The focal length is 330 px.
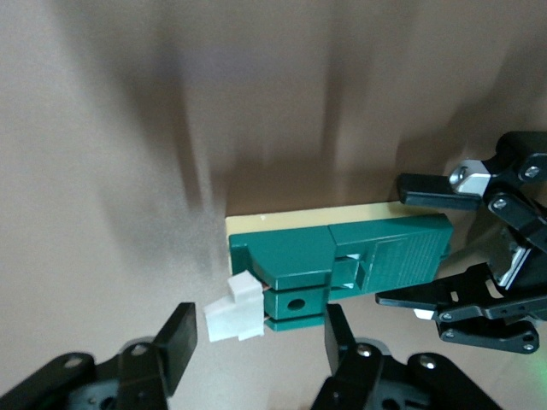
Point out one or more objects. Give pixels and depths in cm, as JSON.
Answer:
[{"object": "white block", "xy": [232, 309], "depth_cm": 14.8}]

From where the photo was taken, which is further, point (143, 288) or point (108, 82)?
point (143, 288)

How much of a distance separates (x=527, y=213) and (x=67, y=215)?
0.727ft

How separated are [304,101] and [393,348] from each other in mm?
242

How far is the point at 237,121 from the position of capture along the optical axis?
0.150 m

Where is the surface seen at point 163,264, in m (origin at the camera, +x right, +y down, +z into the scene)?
(-0.064, 0.033, 0.189)

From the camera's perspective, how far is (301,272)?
15.1 cm

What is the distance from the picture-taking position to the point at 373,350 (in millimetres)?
114

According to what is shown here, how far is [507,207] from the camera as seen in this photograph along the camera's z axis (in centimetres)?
15.6

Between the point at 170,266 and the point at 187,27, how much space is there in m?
0.126

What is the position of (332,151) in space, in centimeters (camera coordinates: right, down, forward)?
(2.8, -2.8, 16.7)

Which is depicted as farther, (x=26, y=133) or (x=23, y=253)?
(x=23, y=253)

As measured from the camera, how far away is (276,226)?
0.568ft

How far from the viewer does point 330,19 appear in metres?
0.133

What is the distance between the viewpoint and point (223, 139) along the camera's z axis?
0.154m

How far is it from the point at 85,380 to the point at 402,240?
150mm

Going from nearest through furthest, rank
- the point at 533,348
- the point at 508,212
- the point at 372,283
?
the point at 508,212 → the point at 372,283 → the point at 533,348

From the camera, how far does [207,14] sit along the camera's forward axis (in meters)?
0.125
